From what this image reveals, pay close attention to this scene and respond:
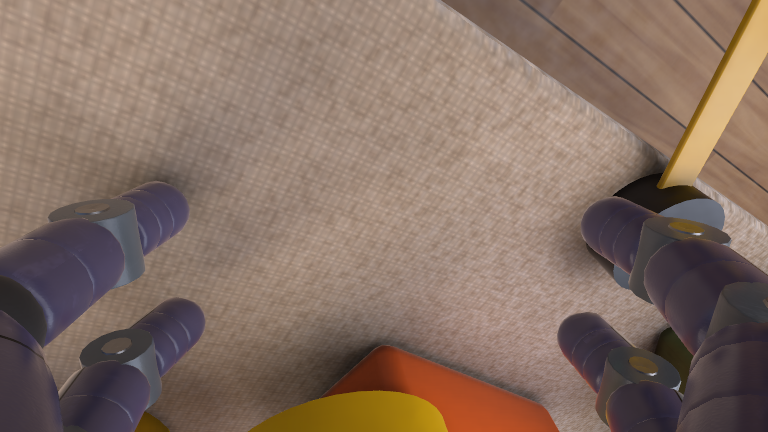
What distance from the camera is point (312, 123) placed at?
149 mm

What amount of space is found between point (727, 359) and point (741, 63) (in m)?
0.151

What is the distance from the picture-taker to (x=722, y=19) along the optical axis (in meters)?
1.002

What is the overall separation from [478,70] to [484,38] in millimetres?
11

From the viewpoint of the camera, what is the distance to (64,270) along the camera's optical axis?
0.299ft

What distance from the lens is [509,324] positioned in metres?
0.250

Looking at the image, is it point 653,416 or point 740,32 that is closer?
point 653,416

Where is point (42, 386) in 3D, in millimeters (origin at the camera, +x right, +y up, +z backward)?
(-48, -24, -61)

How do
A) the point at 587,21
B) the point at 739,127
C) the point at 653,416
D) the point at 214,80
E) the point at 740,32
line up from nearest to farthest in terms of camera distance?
the point at 653,416
the point at 214,80
the point at 740,32
the point at 587,21
the point at 739,127

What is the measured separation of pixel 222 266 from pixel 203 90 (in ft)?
0.241

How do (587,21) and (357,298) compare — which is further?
(587,21)

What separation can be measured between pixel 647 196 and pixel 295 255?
0.159 metres

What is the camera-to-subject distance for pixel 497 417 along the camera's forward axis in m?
0.247

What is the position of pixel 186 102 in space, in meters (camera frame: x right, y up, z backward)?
(-0.062, 0.035, -0.135)

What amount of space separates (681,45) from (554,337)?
106.7cm

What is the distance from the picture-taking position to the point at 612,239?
5.02 inches

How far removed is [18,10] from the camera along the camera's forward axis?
0.367 feet

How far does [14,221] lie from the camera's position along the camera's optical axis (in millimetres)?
145

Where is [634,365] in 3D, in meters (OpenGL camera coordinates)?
(0.074, -0.044, -0.128)

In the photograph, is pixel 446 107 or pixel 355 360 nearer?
pixel 446 107

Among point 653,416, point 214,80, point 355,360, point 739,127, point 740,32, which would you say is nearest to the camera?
point 653,416

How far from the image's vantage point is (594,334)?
14.5cm

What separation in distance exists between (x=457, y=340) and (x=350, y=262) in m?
0.094
